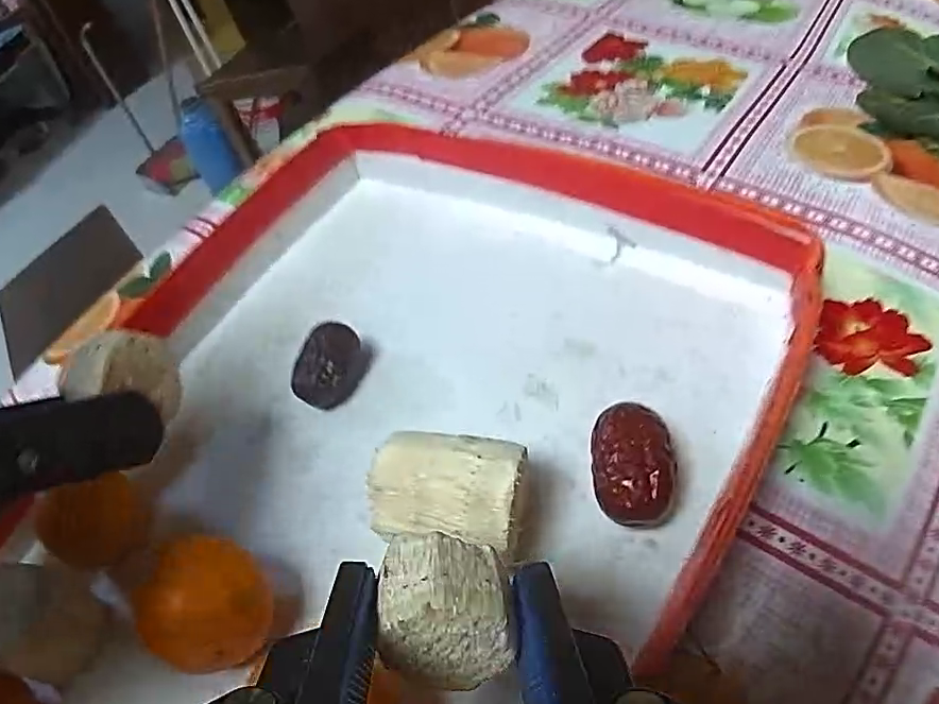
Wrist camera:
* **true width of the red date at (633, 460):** 2.1 cm
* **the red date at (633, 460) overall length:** 3.0 cm
